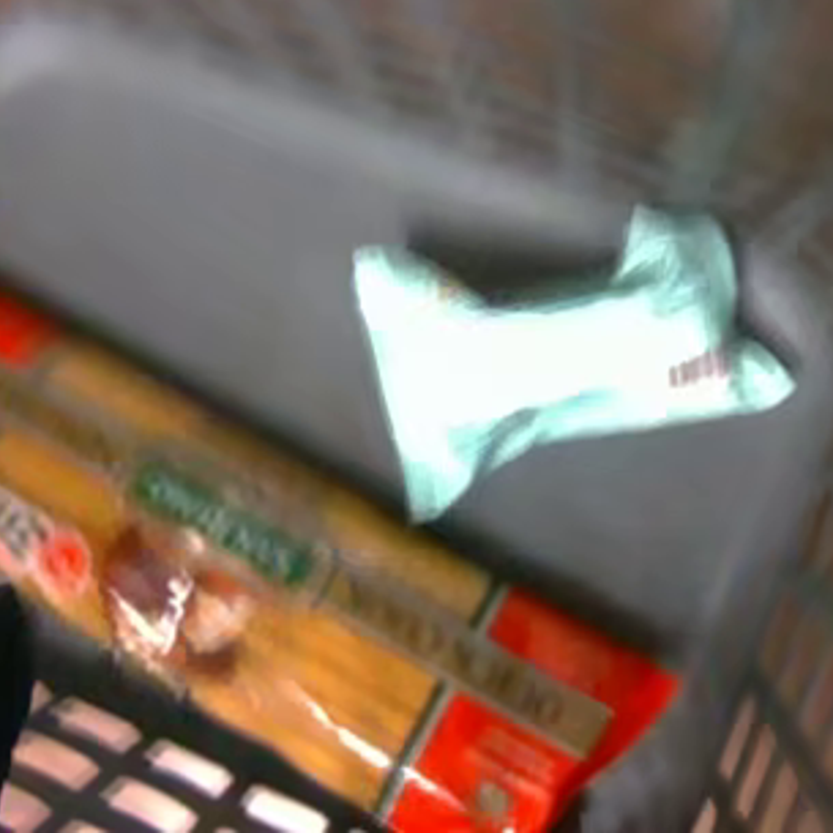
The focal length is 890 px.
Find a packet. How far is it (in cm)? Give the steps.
Location: (446, 700)
Edge pixels: (165, 682), (291, 461)
Size in pixels = √((291 − 165)² + (682 − 461)²) = 254 px
Physical size ≈ 8.3 cm
Depth = focal length × physical size ÷ size in pixels = 890 × 8.3 ÷ 254 = 29.1 cm
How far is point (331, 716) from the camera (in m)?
0.28
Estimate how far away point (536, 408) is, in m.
0.31
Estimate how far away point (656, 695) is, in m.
0.30
